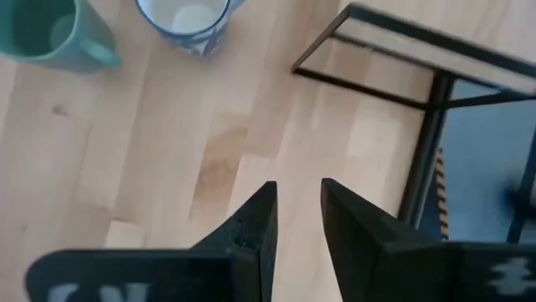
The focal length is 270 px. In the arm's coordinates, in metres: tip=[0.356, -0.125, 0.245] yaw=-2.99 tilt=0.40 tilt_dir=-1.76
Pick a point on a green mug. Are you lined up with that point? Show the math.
Green mug: pixel (56, 36)
Where the gripper would land: (248, 165)
Offset right in the image ≈ -0.230 m
Offset up in the image ≈ 0.156 m
Image right, in the arm's axes = (cos(yaw), sin(yaw)) = (cos(-2.99), sin(-2.99)) = (-0.989, -0.151)
Image up, in the arm's axes = (-sin(yaw), cos(yaw)) = (0.151, -0.989)
Move = offset right · image right + offset up · image up = -0.230 · (-0.989, -0.151) + 0.156 · (0.151, -0.989) = (0.251, -0.120) m
New position = tip + move = (0.356, -0.125) + (0.251, -0.120) = (0.607, -0.245) m
Length of the move = √(0.251² + (-0.120)²) = 0.278 m
Lined up (within 0.02 m)? 0.278 ≥ 0.02, so no
